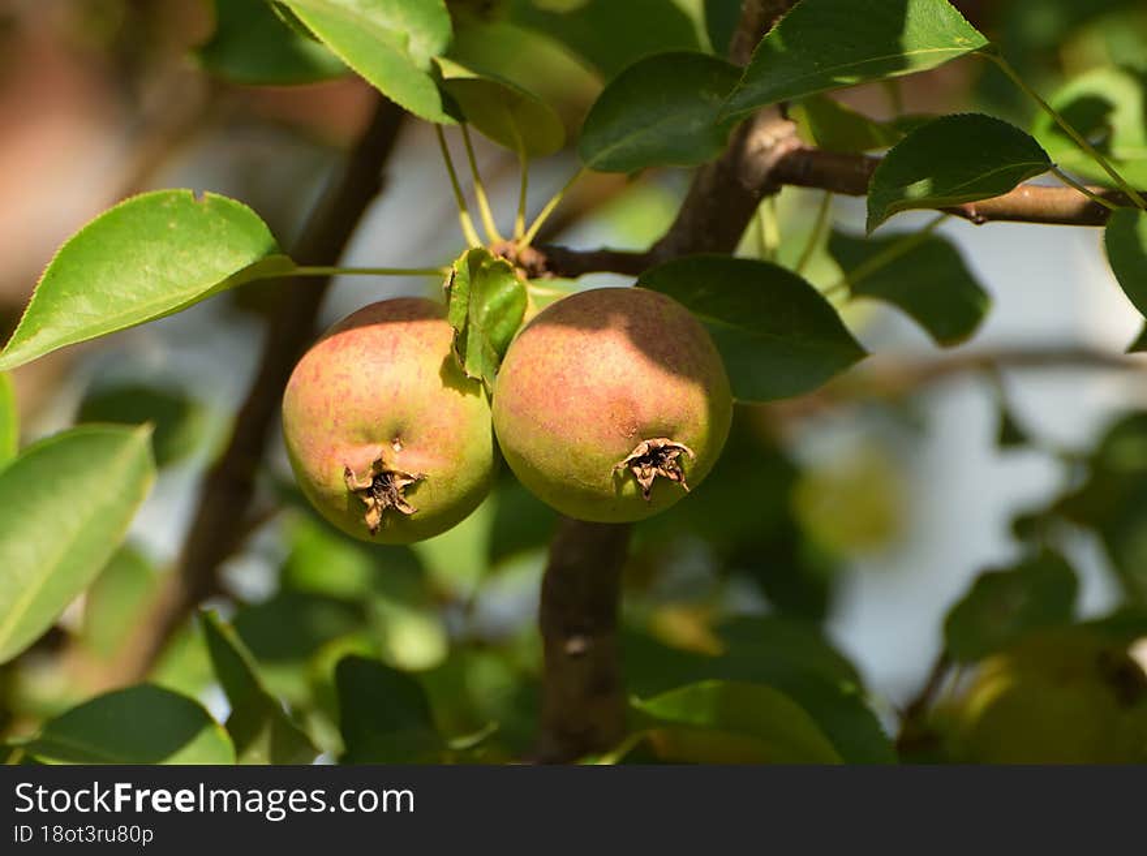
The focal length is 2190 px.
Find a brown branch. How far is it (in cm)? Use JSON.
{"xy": [816, 175], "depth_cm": 39.8}
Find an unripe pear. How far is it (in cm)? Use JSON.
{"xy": [390, 424], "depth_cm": 37.5}
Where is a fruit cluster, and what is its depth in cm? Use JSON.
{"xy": [545, 413], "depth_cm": 36.4}
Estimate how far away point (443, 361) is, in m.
0.380
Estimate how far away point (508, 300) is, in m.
0.392
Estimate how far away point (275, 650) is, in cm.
52.6
